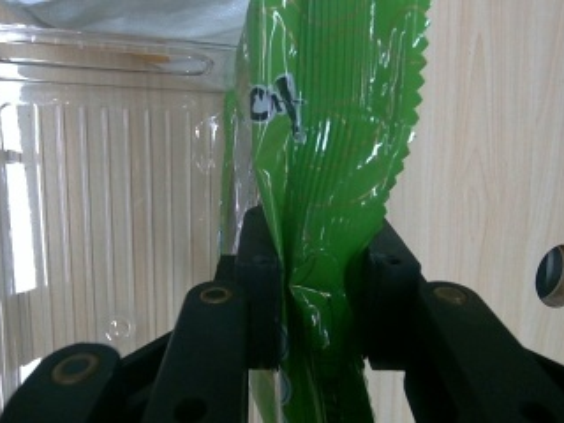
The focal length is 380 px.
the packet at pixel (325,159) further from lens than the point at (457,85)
no
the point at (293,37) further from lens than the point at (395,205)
no
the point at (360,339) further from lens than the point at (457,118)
no
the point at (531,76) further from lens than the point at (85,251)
yes
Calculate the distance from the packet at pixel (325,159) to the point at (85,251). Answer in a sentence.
In the real scene, the packet at pixel (325,159) and the point at (85,251) are separated by 6.6 in, point to point.
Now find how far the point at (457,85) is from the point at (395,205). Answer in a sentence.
The distance separating the point at (395,205) and the point at (457,85) is roughly 3.4 in.
